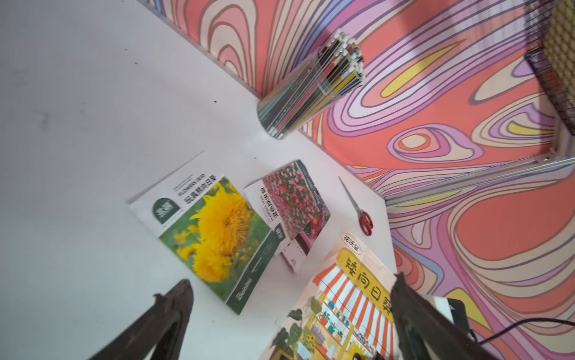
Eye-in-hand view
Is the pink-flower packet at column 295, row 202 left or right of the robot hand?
Right.

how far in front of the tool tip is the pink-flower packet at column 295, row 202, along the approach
26.4 centimeters.

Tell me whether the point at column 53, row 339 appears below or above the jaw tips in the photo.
Below.

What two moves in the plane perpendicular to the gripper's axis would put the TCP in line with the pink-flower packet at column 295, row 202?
1.3 centimeters right, then 12.9 centimeters down.

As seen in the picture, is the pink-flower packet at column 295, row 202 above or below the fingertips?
Above.

